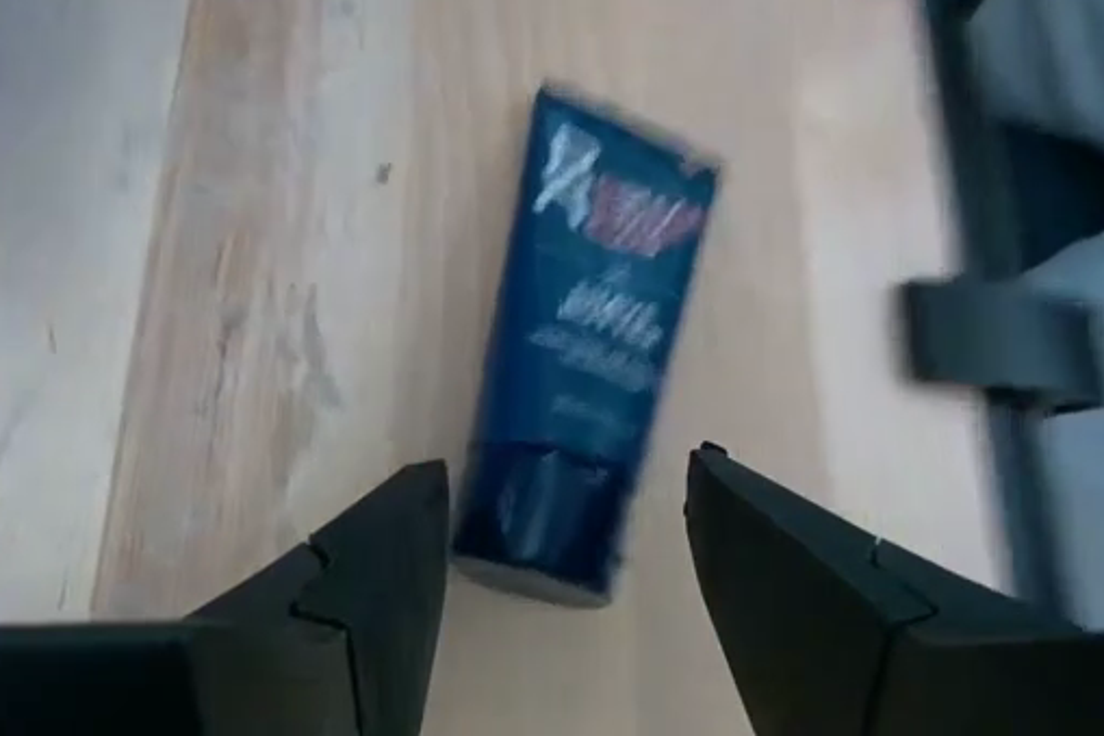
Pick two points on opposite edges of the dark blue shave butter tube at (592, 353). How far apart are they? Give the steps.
Real size ≈ 3.3 cm
Opposite edges: (494, 329), (664, 371)
Size in the image = √((664 − 494)² + (371 − 329)²) = 175 px
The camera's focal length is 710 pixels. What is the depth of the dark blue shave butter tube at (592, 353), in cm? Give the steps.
Distance from the camera = focal length × real size ÷ size in the image = 710 × 3.3 ÷ 175 = 13.4 cm
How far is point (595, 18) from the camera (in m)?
0.171
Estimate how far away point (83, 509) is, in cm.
11.6
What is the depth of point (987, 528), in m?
0.164
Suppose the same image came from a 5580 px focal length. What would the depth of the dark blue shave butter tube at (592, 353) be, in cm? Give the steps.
Distance from the camera = focal length × real size ÷ size in the image = 5580 × 3.3 ÷ 175 = 105.2 cm
